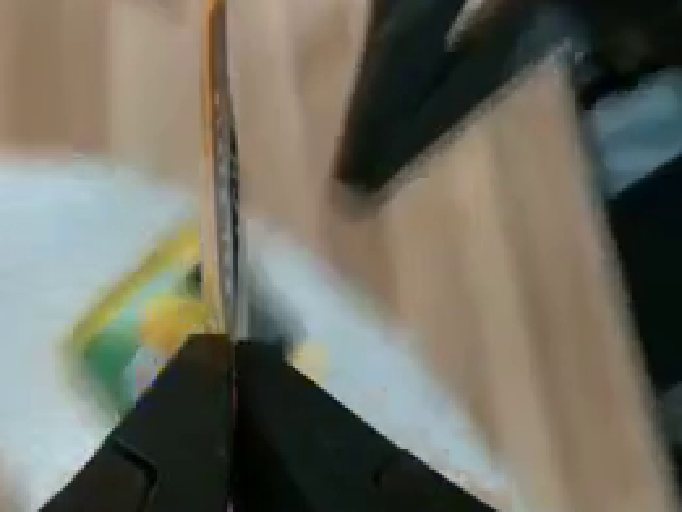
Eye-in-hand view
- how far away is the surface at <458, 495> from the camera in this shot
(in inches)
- roughly 2.8 in
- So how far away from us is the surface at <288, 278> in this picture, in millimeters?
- roughly 286 mm
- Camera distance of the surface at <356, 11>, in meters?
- roughly 0.387 m
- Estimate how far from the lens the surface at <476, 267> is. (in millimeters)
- roughly 387 mm
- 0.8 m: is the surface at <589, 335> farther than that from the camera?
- nope
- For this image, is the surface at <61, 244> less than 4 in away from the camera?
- nope
